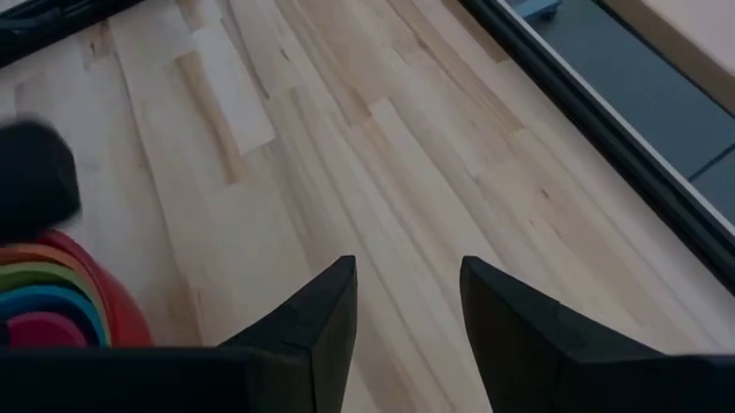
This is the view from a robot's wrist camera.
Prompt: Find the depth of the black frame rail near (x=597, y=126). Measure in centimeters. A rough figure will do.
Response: 33 cm

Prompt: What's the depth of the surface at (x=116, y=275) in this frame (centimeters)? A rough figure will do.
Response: 35 cm

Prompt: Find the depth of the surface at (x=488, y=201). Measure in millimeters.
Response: 332 mm

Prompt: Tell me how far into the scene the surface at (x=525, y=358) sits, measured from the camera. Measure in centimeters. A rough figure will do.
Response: 7 cm

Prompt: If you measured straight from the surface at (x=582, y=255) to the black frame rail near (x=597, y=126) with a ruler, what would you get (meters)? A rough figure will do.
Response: 0.12 m

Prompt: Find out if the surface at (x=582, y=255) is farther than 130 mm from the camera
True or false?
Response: true

